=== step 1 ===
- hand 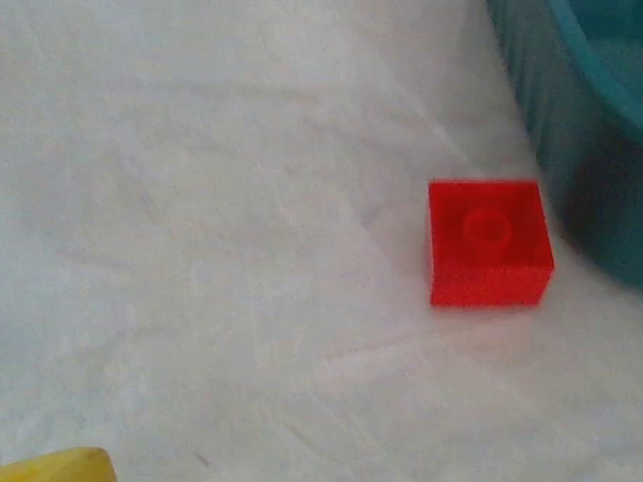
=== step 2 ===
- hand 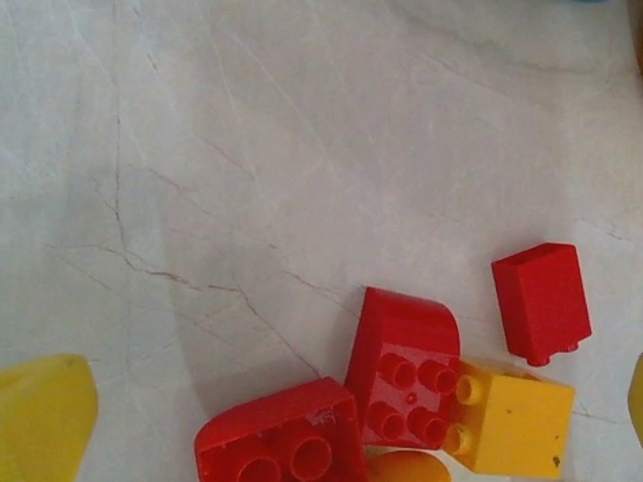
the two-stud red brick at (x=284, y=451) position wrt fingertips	2.2 cm to the left, then 6.5 cm down, then 3.5 cm forward.
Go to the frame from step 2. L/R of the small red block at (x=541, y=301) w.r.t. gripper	Right.
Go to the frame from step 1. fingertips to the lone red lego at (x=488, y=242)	7.9 cm.
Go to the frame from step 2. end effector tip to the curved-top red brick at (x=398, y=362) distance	7.8 cm.
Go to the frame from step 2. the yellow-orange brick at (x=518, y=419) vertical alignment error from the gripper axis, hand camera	7.7 cm down.
